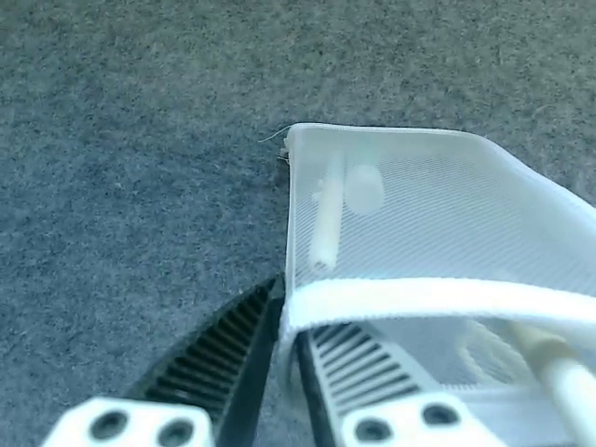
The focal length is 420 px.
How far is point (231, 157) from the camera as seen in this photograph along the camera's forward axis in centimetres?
29.6

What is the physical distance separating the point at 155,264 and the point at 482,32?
293 mm

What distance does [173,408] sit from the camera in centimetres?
7.5

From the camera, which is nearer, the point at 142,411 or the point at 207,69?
the point at 142,411

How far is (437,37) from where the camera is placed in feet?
1.049

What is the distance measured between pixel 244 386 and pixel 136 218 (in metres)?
0.217

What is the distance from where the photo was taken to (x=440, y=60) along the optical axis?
31.5cm

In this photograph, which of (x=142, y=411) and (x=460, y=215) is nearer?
(x=142, y=411)

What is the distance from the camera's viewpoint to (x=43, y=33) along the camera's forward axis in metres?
0.325

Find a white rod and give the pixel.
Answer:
(326, 218)

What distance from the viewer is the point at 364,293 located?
0.108 metres

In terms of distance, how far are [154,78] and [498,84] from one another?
25.3cm

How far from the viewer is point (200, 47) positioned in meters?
0.320

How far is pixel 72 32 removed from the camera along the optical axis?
12.79 inches

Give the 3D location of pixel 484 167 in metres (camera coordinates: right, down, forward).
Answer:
(0.121, -0.034, 0.267)

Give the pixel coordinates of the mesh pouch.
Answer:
(420, 214)

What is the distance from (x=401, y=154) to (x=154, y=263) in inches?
6.92

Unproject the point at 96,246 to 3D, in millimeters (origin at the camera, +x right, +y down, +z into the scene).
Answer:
(-130, 17, 279)

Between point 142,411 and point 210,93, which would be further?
point 210,93
